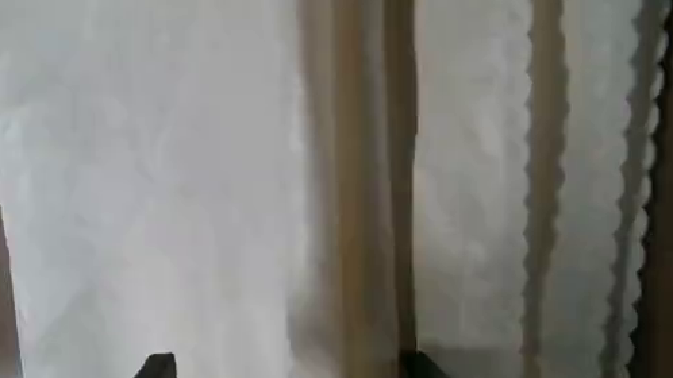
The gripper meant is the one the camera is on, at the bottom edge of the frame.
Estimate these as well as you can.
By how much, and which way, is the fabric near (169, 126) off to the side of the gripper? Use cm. Left by 5.3 cm.
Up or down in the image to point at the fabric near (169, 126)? Up.
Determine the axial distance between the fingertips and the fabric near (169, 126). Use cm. 6.8 cm.
